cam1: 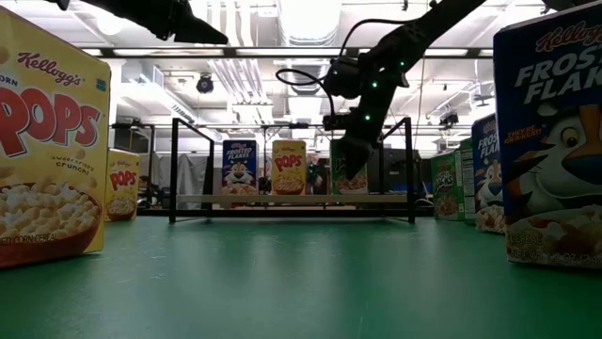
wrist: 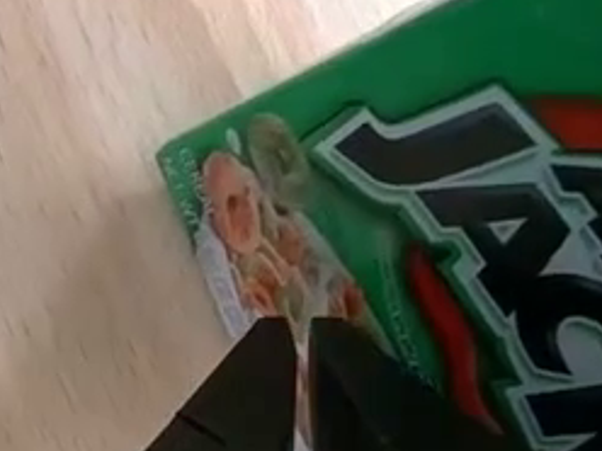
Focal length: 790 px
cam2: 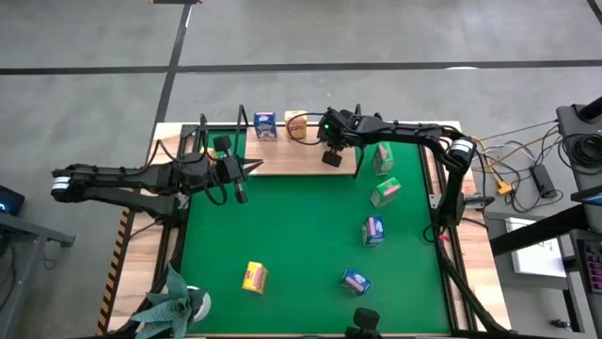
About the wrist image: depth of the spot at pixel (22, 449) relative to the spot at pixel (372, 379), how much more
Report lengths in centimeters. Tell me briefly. by 4.6 centimeters
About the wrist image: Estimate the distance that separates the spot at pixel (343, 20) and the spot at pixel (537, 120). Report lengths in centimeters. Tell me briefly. It's about 9.5 centimeters.
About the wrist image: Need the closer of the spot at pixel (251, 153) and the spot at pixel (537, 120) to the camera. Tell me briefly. That's the spot at pixel (537, 120).
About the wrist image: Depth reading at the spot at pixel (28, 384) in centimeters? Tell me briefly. About 13.2 centimeters from the camera.
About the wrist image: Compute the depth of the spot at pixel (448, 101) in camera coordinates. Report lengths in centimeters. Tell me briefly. 8.5 centimeters from the camera.
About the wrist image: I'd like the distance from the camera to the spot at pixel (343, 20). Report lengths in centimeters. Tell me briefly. Its depth is about 16.6 centimeters.
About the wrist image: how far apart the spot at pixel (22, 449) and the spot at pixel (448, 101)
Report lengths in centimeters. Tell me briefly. That's roughly 9.3 centimeters.
